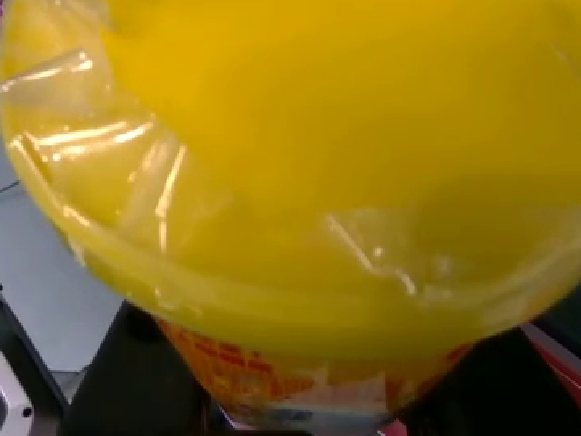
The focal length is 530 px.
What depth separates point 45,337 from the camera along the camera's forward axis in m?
1.223

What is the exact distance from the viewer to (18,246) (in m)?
1.339

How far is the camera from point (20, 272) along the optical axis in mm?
1306

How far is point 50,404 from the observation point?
407 mm

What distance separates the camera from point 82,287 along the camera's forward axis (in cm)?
127.0

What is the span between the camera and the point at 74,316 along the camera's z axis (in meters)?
1.233

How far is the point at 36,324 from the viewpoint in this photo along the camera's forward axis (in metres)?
1.243
